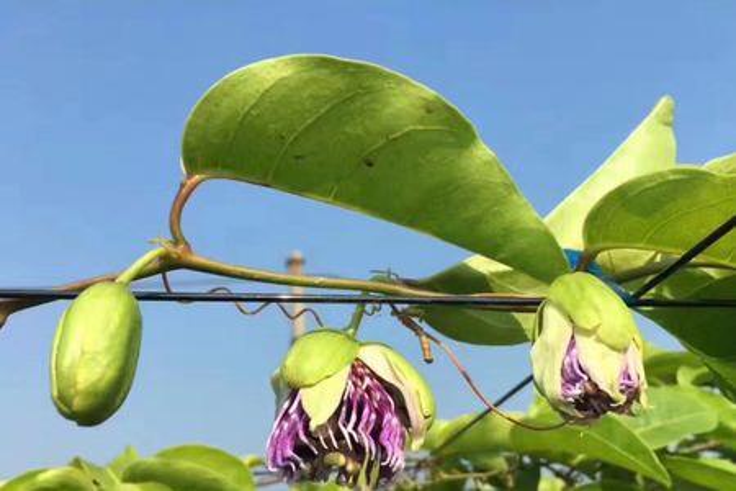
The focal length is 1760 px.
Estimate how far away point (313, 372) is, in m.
0.655
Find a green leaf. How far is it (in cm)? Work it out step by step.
Position in the image: (368, 154)
Opposite edges: (208, 92), (561, 252)
Size in pixels = √((561 - 208)² + (252 - 92)²) = 388 px
Actual size ≈ 14.6 cm
Distance = focal length · actual size / size in pixels = 1760 · 14.6 / 388 = 66.2 cm
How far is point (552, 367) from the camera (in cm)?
64.4
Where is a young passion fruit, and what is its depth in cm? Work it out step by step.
Position in the image: (95, 354)
Opposite edges: (79, 424), (113, 282)
Size in pixels = √((113 - 79)² + (424 - 282)²) = 146 px
Actual size ≈ 5.3 cm
Distance = focal length · actual size / size in pixels = 1760 · 5.3 / 146 = 63.9 cm
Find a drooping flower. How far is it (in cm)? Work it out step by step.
Position in the image: (587, 349)
Opposite edges: (569, 275), (602, 414)
Size in pixels = √((602 - 569)² + (414 - 275)²) = 143 px
Actual size ≈ 5.2 cm
Distance = focal length · actual size / size in pixels = 1760 · 5.2 / 143 = 64.0 cm
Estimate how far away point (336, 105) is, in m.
0.643
